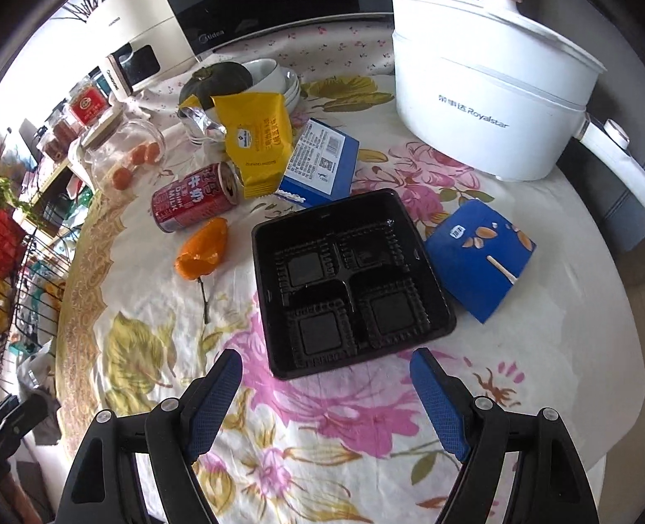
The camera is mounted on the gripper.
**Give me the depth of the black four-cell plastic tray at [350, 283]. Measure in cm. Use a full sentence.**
The distance between the lens and the black four-cell plastic tray at [350, 283] is 17.6 cm.

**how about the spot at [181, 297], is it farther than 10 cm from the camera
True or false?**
True

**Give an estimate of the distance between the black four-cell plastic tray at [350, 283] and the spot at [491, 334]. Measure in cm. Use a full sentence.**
The distance of the black four-cell plastic tray at [350, 283] from the spot at [491, 334] is about 11.2 cm.

